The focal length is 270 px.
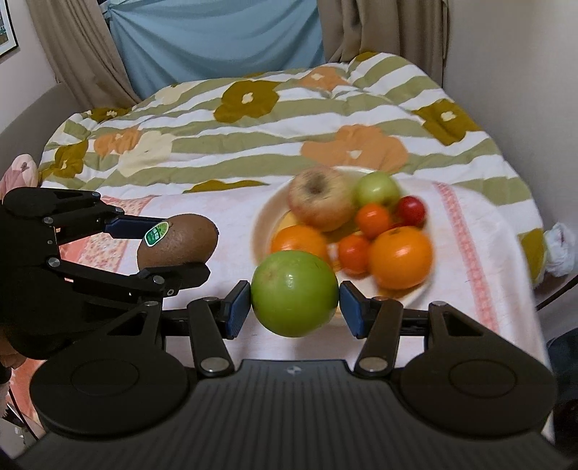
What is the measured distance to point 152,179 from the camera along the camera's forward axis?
2.520ft

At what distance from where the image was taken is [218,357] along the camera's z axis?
0.201 ft

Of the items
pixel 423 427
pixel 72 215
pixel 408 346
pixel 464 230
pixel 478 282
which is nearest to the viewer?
pixel 423 427

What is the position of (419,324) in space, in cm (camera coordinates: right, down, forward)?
(4.7, 3.7, 8.6)

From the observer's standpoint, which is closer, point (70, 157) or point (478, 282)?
point (478, 282)

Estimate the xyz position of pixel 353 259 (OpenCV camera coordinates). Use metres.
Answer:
(0.058, 0.035, 0.253)

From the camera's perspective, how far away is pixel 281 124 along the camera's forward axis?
789mm

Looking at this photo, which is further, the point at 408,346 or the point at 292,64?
the point at 292,64

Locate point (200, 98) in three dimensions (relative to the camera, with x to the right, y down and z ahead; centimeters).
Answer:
(-38.2, -51.3, 99.1)

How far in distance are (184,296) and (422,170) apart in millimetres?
590

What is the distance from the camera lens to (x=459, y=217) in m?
0.30

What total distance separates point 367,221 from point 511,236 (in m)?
0.19

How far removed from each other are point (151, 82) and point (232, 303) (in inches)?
67.43

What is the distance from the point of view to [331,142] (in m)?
0.72

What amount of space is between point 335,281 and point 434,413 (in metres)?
0.10

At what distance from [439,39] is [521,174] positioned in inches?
30.18

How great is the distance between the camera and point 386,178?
0.28 m

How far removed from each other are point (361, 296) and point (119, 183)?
93.3cm

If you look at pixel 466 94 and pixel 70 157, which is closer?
pixel 70 157

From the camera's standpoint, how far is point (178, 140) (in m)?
0.82

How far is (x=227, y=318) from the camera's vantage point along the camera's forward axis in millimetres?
98

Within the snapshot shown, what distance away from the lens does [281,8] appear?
3.489 feet

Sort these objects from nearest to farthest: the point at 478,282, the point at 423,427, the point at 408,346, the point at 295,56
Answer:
1. the point at 423,427
2. the point at 408,346
3. the point at 478,282
4. the point at 295,56
